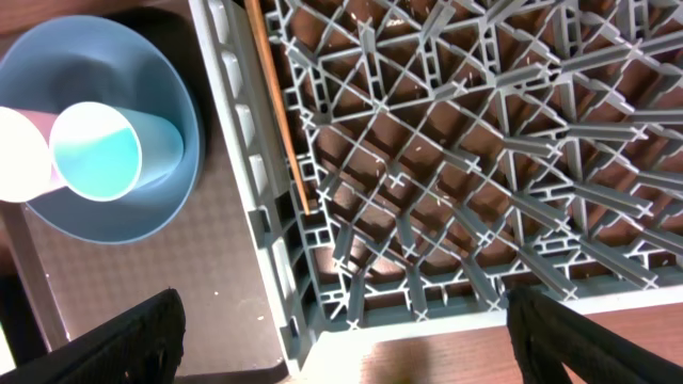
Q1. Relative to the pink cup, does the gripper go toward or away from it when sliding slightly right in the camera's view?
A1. away from

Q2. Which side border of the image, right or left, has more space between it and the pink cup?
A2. right

